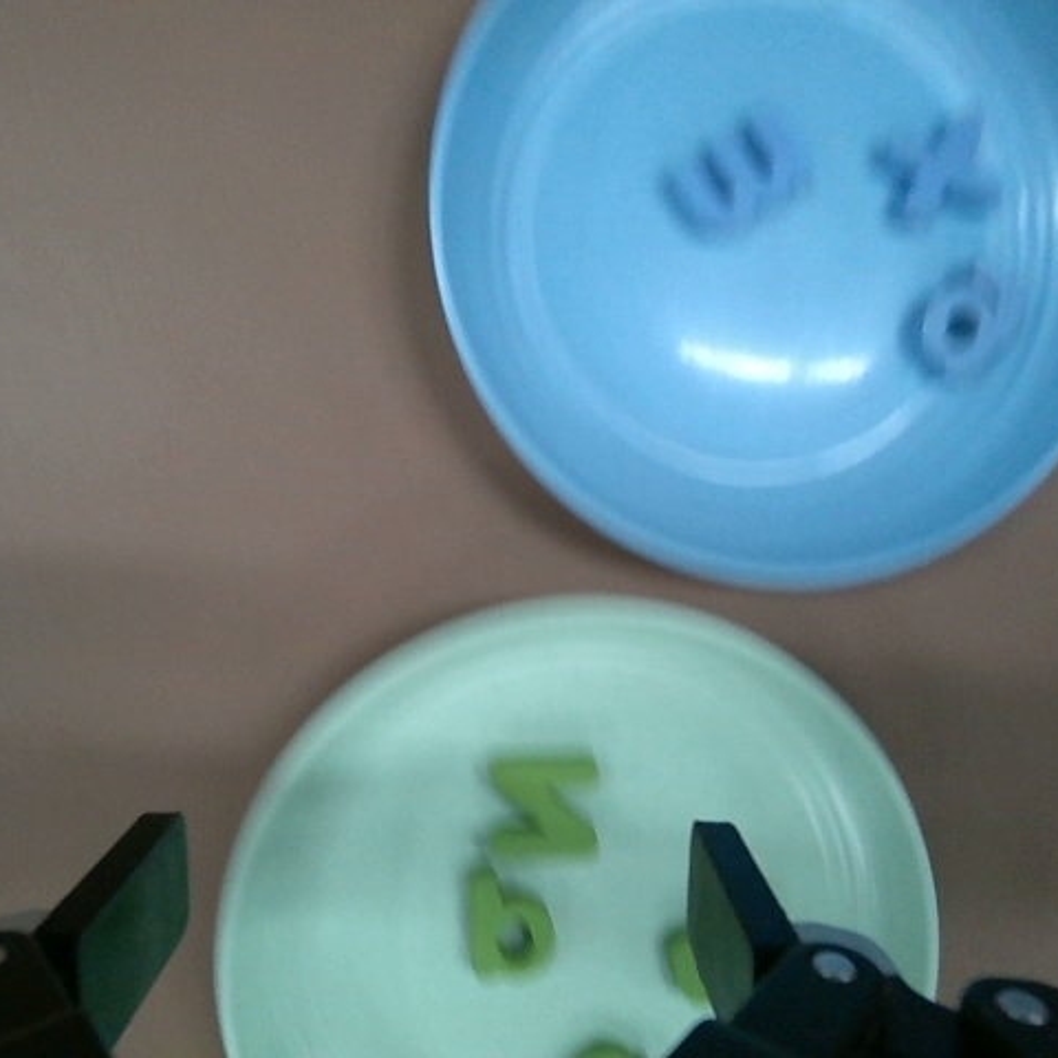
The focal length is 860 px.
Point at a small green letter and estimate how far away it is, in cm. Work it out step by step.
Position in the image: (510, 924)
Opposite edges: (468, 922), (552, 922)
Span in the image = 552 − 468 = 84 px
Real span ≈ 2.4 cm
Distance from the camera = focal length × real span / span in the image = 860 × 2.4 / 84 = 24.6 cm
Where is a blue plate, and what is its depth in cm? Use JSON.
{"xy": [792, 265], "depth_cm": 24.6}
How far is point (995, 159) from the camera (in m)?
0.248
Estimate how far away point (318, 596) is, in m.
0.242
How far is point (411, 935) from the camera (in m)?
0.248
